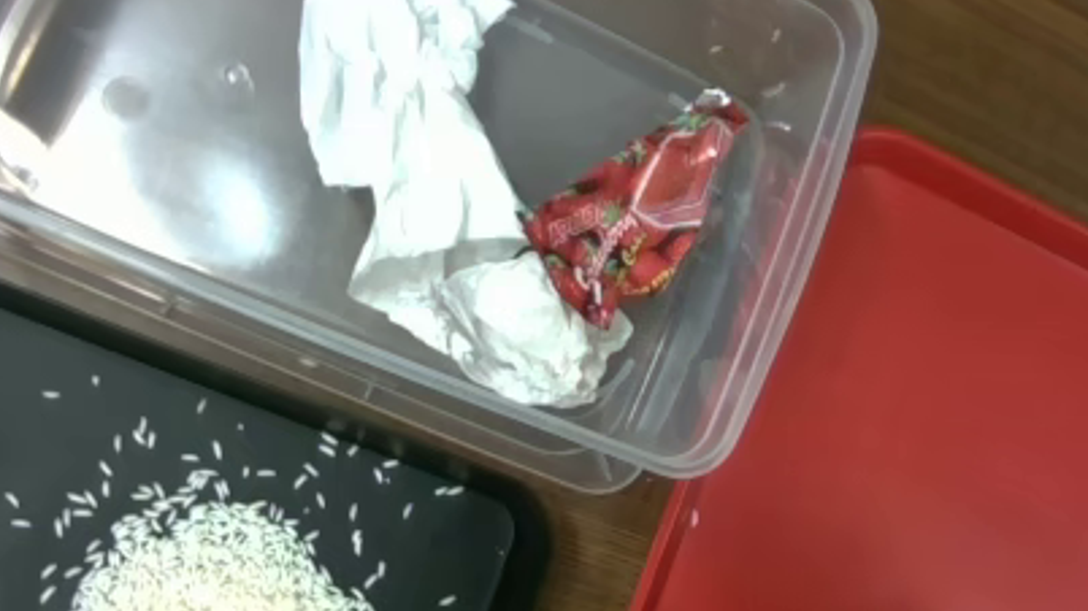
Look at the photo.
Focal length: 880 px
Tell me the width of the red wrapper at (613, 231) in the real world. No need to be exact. 50 millimetres
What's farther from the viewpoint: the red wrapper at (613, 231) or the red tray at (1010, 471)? the red tray
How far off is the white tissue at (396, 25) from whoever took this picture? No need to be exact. 334 millimetres
